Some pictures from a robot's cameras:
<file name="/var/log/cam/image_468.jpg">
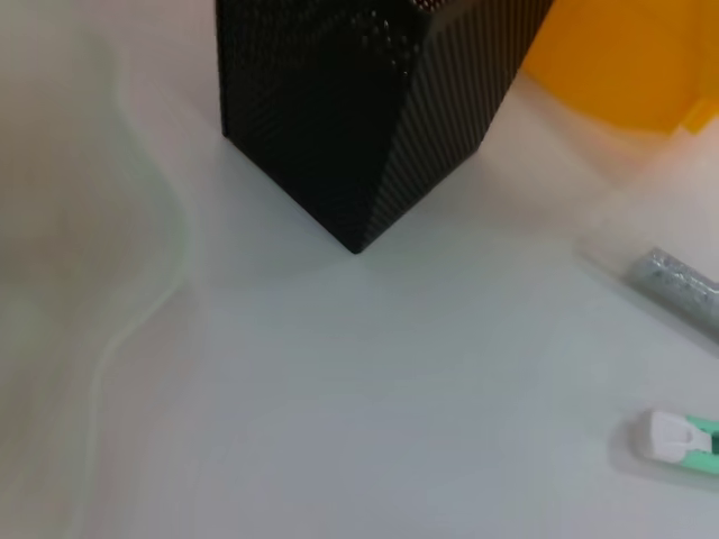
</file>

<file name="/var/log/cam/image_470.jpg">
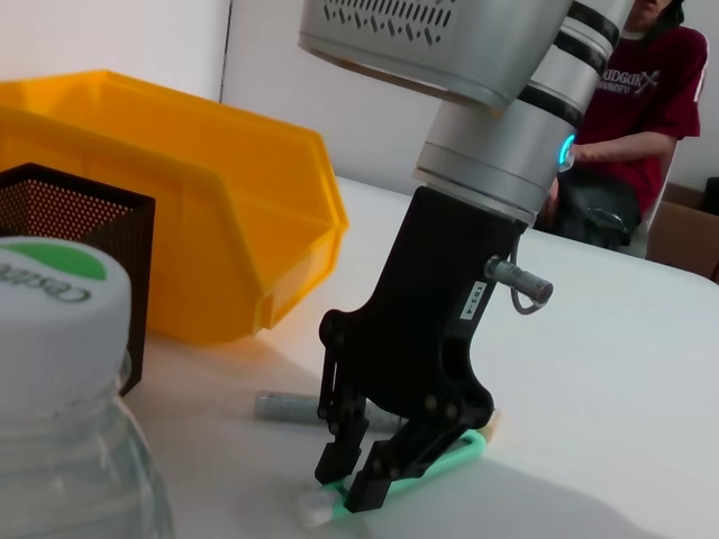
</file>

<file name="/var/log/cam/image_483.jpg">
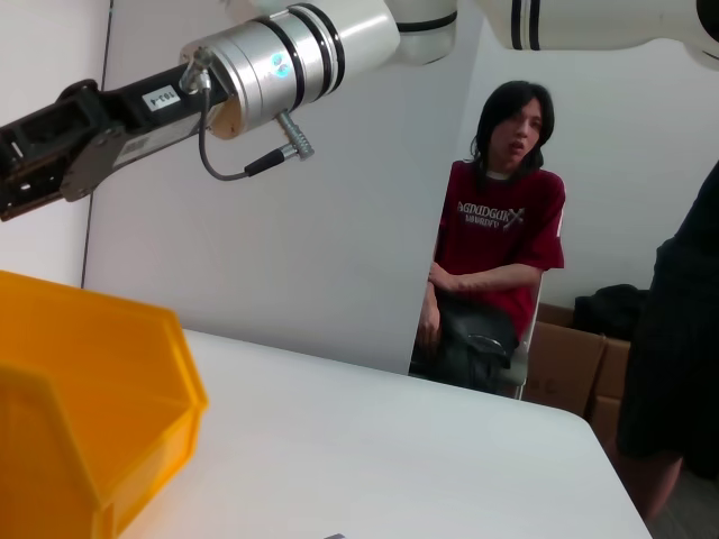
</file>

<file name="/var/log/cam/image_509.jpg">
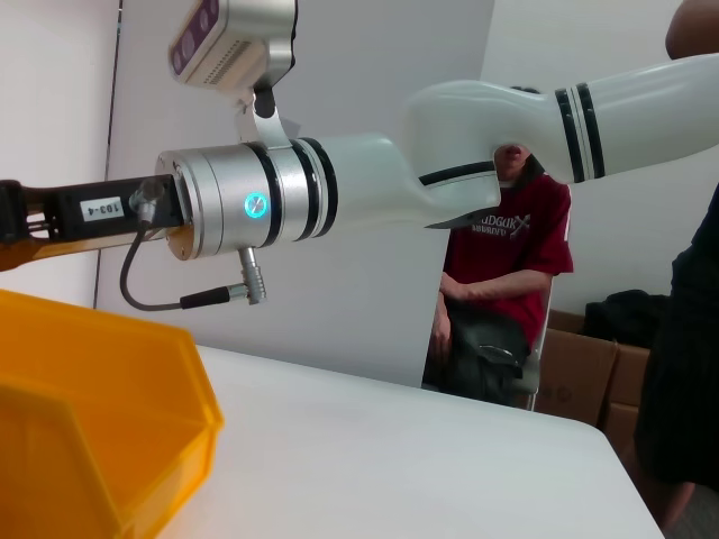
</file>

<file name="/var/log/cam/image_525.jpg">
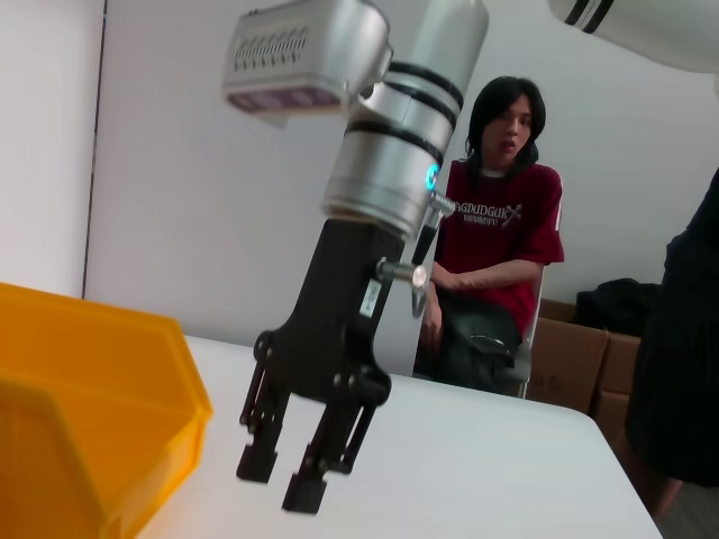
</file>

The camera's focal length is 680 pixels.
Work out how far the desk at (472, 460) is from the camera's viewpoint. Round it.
0.60 m
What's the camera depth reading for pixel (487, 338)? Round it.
1.93 m
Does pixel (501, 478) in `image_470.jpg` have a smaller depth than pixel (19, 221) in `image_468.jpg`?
no
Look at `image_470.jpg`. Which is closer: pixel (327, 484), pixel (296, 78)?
pixel (327, 484)
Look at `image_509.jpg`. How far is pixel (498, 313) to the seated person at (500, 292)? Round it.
0.07 m
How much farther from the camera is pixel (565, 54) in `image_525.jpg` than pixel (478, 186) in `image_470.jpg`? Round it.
2.44 m
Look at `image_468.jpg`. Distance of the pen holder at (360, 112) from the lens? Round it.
0.19 m
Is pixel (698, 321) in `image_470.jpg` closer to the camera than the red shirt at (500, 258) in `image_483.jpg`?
yes
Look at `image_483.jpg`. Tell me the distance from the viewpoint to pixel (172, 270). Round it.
0.80 m
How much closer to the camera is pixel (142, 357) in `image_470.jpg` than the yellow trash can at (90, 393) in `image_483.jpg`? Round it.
0.09 m
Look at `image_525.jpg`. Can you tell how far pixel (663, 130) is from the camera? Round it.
2.76 m
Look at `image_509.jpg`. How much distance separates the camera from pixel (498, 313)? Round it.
2.04 m
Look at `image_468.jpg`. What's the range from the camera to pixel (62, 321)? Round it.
0.21 m
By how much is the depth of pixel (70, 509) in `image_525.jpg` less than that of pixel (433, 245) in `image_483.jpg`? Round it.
0.43 m
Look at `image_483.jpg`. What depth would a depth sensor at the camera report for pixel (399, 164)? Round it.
0.75 m
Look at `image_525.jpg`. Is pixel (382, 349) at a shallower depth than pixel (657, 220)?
yes
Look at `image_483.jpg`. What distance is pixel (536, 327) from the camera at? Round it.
2.64 m
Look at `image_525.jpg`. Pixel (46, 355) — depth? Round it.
0.47 m
